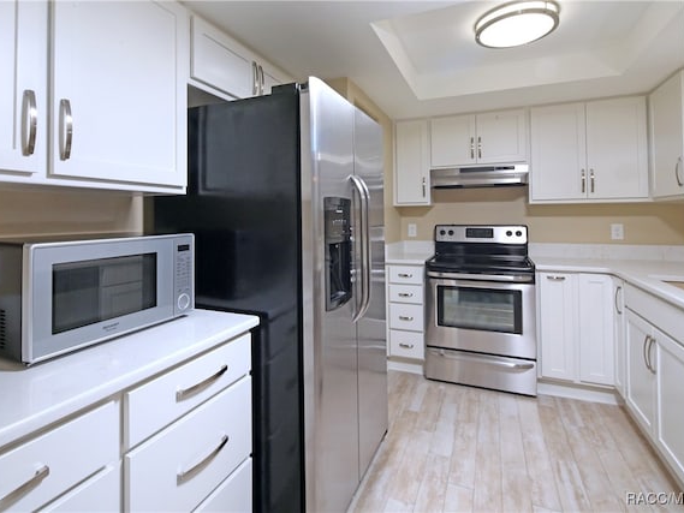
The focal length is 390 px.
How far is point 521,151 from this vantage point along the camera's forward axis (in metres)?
3.18

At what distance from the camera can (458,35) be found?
234 cm

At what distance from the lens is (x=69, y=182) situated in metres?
1.09

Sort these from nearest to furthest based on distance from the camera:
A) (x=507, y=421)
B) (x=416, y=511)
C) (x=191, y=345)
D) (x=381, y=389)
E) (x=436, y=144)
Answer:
(x=191, y=345)
(x=416, y=511)
(x=381, y=389)
(x=507, y=421)
(x=436, y=144)

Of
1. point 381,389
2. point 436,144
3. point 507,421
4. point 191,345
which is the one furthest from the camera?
point 436,144

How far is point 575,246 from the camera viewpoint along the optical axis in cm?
328

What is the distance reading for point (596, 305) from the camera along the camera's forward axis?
8.65 ft

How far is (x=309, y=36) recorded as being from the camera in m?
1.94

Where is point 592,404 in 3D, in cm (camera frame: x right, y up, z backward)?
(169, -100, -268)

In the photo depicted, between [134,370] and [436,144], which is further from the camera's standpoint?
[436,144]

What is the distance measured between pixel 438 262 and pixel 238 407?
2199 mm

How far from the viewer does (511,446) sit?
214 cm

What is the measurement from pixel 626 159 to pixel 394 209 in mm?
1787

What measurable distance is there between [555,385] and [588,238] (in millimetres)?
1254

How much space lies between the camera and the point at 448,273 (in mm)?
2930

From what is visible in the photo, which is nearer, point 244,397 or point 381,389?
point 244,397

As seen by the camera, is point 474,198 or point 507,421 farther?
point 474,198

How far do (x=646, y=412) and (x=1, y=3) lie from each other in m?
3.03

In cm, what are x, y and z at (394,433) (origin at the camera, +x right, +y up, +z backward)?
(31, -103, -228)

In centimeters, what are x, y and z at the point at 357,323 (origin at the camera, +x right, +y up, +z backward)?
(7, -29, -168)

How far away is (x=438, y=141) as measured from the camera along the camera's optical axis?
11.2 feet

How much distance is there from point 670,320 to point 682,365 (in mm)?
202

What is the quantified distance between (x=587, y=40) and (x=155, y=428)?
3022 millimetres
